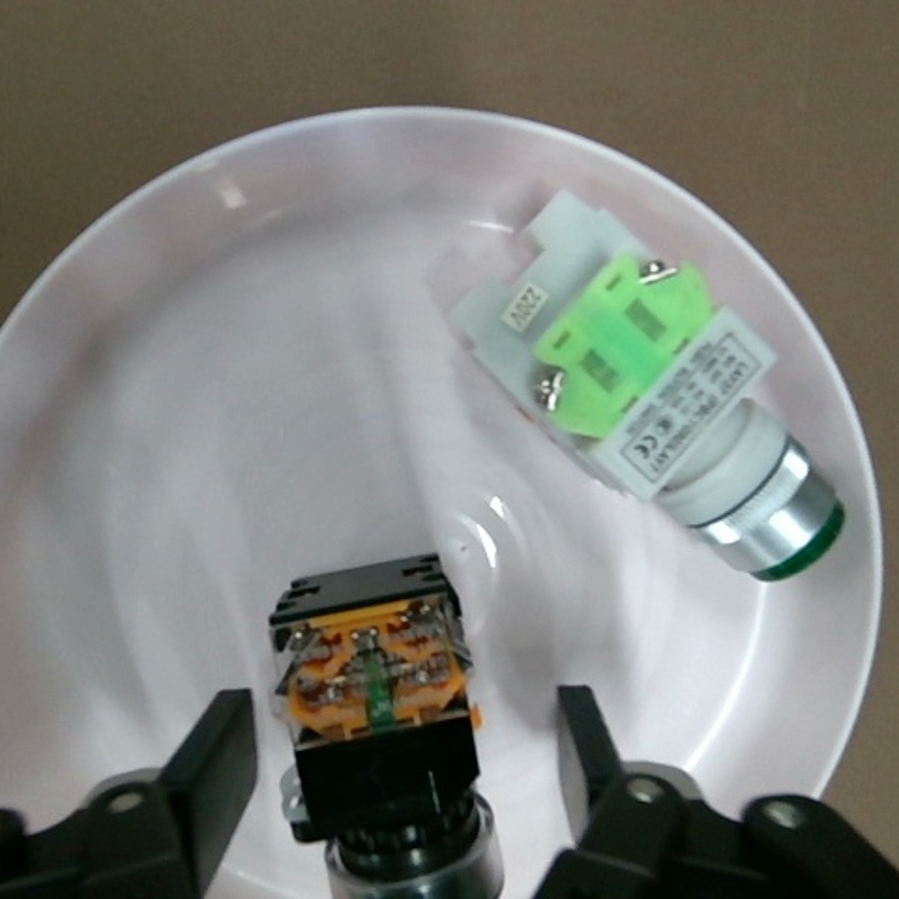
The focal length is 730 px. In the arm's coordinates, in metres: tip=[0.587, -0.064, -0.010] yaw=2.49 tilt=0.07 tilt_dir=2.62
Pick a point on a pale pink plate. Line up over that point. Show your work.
Pale pink plate: at (132, 433)
Spot straight below the gripper: (404, 716)
Offset right in the image ≈ -0.054 m
Offset up in the image ≈ 0.066 m
Image right, in the arm's axes = (cos(yaw), sin(yaw)) = (cos(2.49), sin(2.49)) = (-0.795, 0.606)
Image up, in the arm's axes = (-sin(yaw), cos(yaw)) = (-0.606, -0.795)
Move = offset right × image right + offset up × image up = -0.054 × (-0.795, 0.606) + 0.066 × (-0.606, -0.795) = (0.003, -0.085) m
Target = tip + move = (0.587, -0.064) + (0.003, -0.085) = (0.590, -0.149) m
Length of the move = √(0.003² + (-0.085)²) = 0.085 m
Lined up to begin with (within 0.02 m)? 0.085 ≥ 0.02, so no
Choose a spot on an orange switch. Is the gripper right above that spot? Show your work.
Orange switch: at (377, 705)
Spot straight below the gripper: (404, 716)
Offset right in the image ≈ -0.005 m
Offset up in the image ≈ 0.019 m
Image right, in the arm's axes = (cos(yaw), sin(yaw)) = (cos(2.49), sin(2.49)) = (-0.795, 0.606)
Image up, in the arm's axes = (-sin(yaw), cos(yaw)) = (-0.606, -0.795)
Move = offset right × image right + offset up × image up = -0.005 × (-0.795, 0.606) + 0.019 × (-0.606, -0.795) = (-0.008, -0.018) m
Target = tip + move = (0.587, -0.064) + (-0.008, -0.018) = (0.579, -0.082) m
Length of the move = √((-0.008)² + (-0.018)²) = 0.01970 m
Lined up (within 0.02 m)? 0.01970 < 0.02, so yes
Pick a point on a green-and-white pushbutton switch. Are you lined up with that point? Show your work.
Green-and-white pushbutton switch: at (645, 394)
Spot straight below the gripper: (404, 716)
Offset right in the image ≈ 0.043 m
Offset up in the image ≈ 0.073 m
Image right, in the arm's axes = (cos(yaw), sin(yaw)) = (cos(2.49), sin(2.49)) = (-0.795, 0.606)
Image up, in the arm's axes = (-sin(yaw), cos(yaw)) = (-0.606, -0.795)
Move = offset right × image right + offset up × image up = 0.043 × (-0.795, 0.606) + 0.073 × (-0.606, -0.795) = (-0.078, -0.032) m
Target = tip + move = (0.587, -0.064) + (-0.078, -0.032) = (0.509, -0.096) m
Length of the move = √((-0.078)² + (-0.032)²) = 0.084 m
Lined up (within 0.02 m)? 0.084 ≥ 0.02, so no
